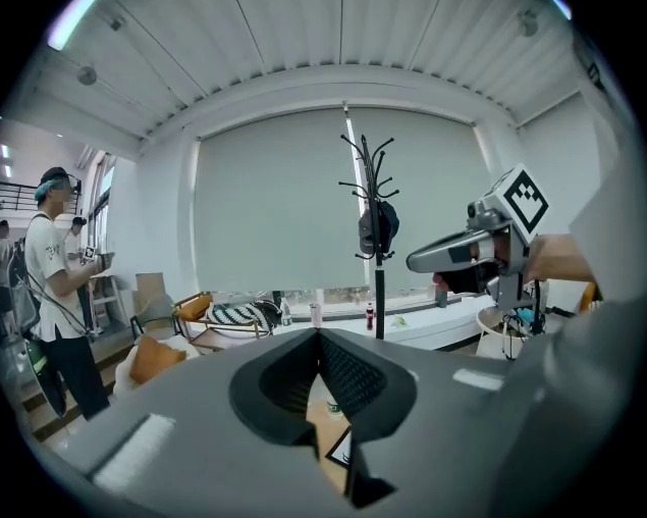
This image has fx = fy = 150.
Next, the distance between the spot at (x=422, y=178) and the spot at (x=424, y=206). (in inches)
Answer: About 11.0 in
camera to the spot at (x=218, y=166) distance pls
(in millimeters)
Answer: About 1306 mm
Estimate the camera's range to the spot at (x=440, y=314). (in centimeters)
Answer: About 126.4 cm
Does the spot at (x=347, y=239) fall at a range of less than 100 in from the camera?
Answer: Yes
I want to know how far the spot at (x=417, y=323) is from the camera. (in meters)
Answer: About 1.206 m
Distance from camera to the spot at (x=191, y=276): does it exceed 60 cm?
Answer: Yes
